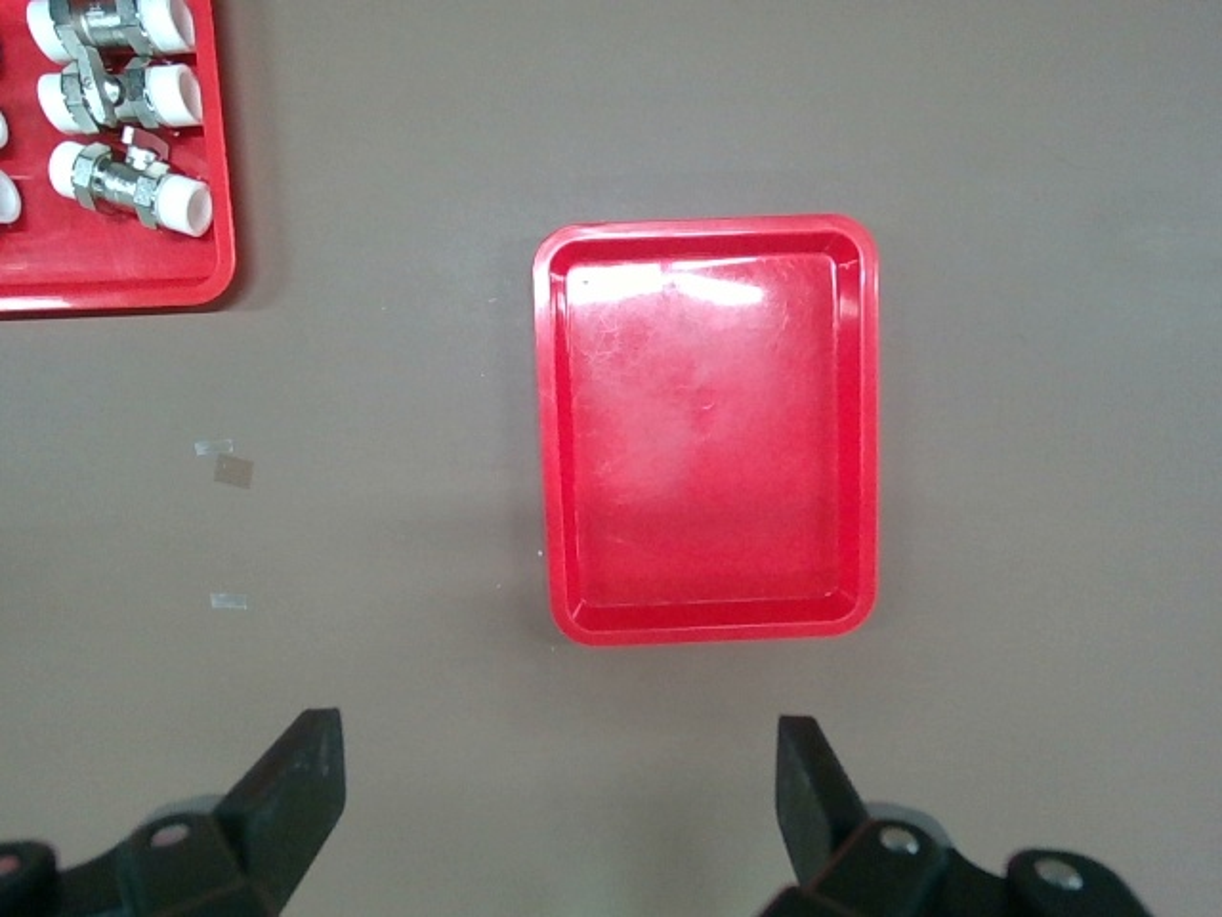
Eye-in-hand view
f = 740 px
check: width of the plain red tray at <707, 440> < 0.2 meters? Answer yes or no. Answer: No.
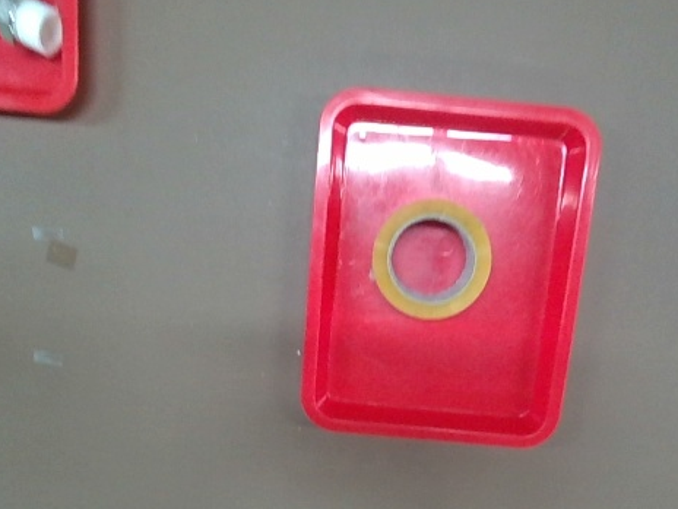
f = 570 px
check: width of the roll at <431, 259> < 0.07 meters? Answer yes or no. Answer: No.
